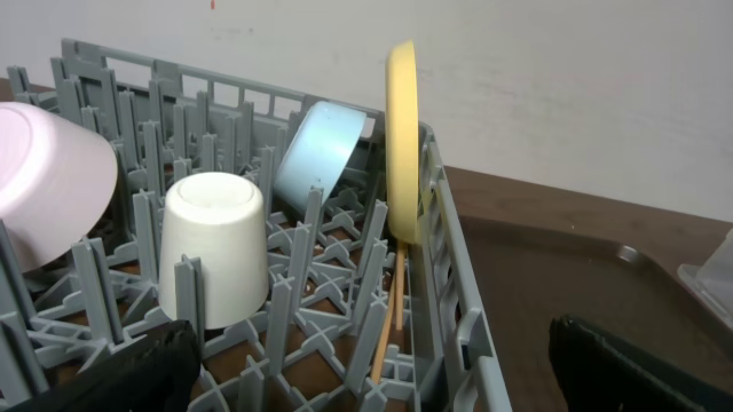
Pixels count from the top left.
Question: Does the blue bowl @ (x=326, y=136) have a width above 2 cm? Yes or no?
Answer: yes

Question: The pinkish-white bowl @ (x=57, y=158) doesn't move. Which way, right or left, does the blue bowl @ (x=326, y=136) need to travel in the image to reach it?
Answer: left

Question: Image-space vertical direction of the blue bowl @ (x=326, y=136) relative to the cup: up or down?
Answer: up

